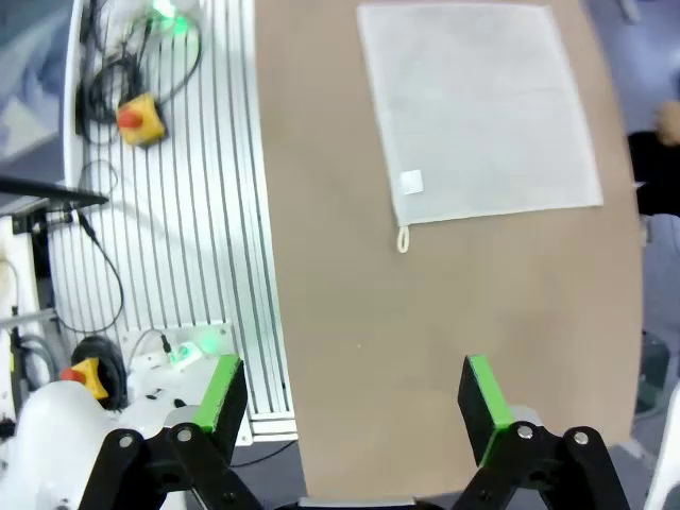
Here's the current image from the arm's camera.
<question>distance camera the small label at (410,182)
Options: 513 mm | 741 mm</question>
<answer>513 mm</answer>
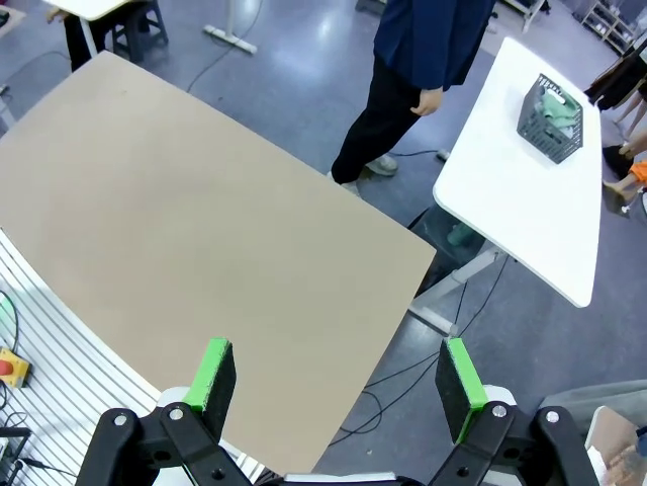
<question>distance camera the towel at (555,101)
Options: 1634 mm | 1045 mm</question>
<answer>1045 mm</answer>
